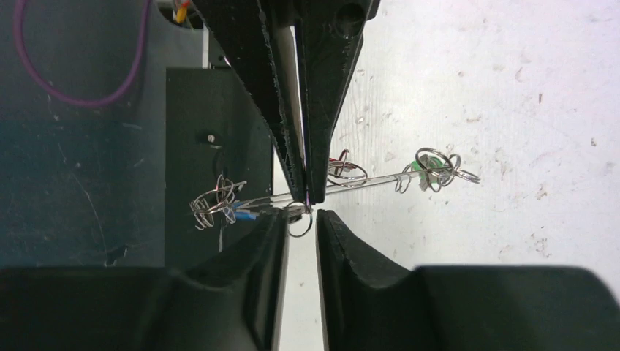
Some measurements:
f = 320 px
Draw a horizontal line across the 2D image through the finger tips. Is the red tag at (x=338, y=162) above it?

Yes

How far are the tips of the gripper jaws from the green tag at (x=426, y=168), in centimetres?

30.1 centimetres

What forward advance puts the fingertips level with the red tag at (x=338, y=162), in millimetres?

187 millimetres

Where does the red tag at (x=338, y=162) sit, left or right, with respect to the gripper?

Right

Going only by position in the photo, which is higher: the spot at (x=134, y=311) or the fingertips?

The fingertips

